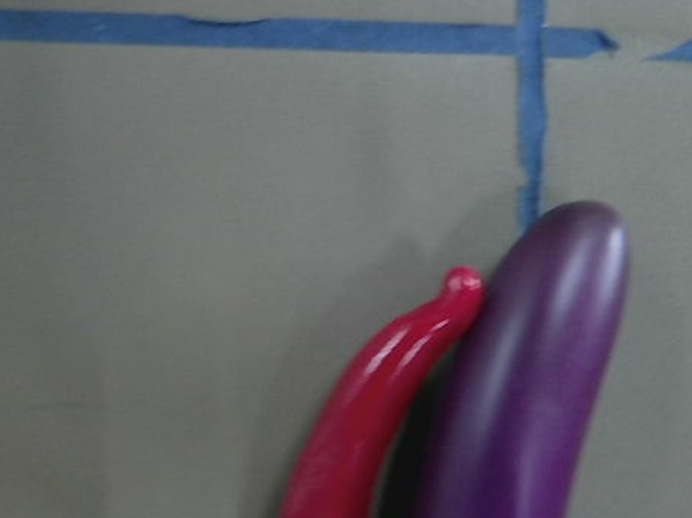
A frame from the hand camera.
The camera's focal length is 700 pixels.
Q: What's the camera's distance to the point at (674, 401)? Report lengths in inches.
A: It's roughly 8.7 inches from the lens.
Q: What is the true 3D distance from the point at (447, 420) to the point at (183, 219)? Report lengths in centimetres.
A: Close to 9.9 centimetres.
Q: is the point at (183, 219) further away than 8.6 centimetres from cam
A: yep
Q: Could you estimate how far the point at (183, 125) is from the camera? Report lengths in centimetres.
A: 21.8 centimetres, roughly.
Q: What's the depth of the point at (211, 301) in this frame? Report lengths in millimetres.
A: About 212 millimetres.
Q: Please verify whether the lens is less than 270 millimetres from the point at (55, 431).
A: yep
